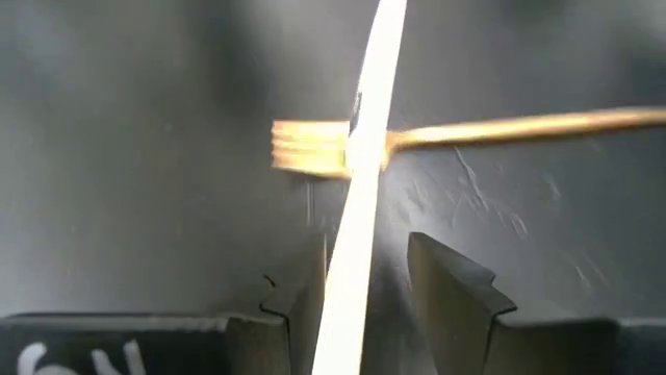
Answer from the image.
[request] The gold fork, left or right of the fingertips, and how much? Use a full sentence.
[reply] Compared with the fingertips, the gold fork sits off to the side by 0.9 in to the left.
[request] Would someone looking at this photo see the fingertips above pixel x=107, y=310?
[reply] Yes.
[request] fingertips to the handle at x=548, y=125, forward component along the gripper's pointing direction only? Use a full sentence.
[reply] Along where the gripper points, the separation between its tips and the handle at x=548, y=125 is 1.9 in.
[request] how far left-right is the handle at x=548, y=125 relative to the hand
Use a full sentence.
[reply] The off-center distance of the handle at x=548, y=125 from the gripper centerline is 3.2 in to the right.
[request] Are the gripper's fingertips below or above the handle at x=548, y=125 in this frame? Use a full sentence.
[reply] The gripper's fingertips appear below the handle at x=548, y=125 in the frame.
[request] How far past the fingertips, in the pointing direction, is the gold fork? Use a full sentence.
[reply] The fingertips would draw even with the gold fork after a forward move of 2.0 in.
